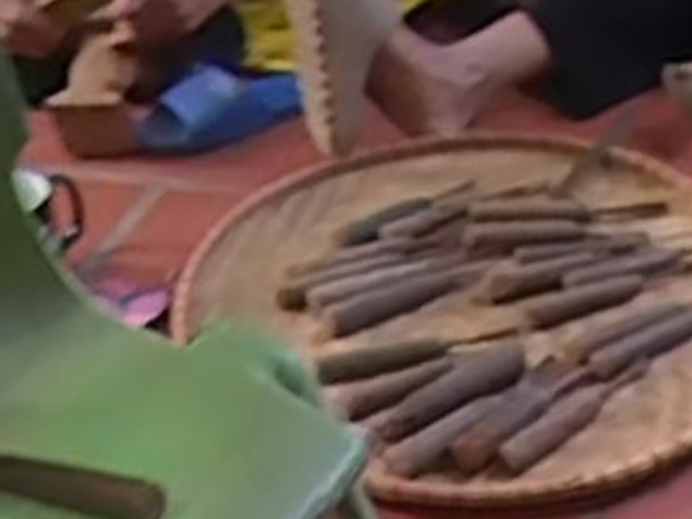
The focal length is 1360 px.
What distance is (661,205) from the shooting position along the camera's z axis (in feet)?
3.902

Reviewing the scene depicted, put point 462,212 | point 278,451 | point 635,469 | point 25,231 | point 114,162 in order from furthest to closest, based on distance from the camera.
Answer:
point 114,162 > point 462,212 > point 635,469 > point 25,231 > point 278,451

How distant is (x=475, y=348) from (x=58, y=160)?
495mm

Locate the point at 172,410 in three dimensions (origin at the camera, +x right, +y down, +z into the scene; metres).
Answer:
(-0.083, 0.073, 0.665)

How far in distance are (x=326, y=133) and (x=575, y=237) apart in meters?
0.253

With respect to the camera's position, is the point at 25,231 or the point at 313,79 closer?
the point at 25,231

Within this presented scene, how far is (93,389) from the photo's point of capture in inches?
27.62

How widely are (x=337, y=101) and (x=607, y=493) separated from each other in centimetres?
46.6

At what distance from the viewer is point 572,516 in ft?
3.014

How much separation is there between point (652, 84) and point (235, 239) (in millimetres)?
495

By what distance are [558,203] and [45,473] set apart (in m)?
0.672

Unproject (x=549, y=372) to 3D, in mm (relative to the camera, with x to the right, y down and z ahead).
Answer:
(158, 88, 1049)

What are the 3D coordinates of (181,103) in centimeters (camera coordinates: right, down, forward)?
(-16.1, -15.4, 137.3)

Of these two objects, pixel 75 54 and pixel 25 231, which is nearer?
pixel 25 231

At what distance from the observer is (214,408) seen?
2.157ft

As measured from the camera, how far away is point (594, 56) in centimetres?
142.4

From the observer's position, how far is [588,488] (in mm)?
920

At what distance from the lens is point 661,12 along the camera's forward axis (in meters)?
1.302

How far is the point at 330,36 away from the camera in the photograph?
118.4 cm

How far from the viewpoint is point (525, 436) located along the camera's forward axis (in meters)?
0.951

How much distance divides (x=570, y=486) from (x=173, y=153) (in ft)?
2.058

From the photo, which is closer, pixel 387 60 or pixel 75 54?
pixel 387 60

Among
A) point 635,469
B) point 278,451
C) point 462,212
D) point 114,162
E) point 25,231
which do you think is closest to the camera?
point 278,451
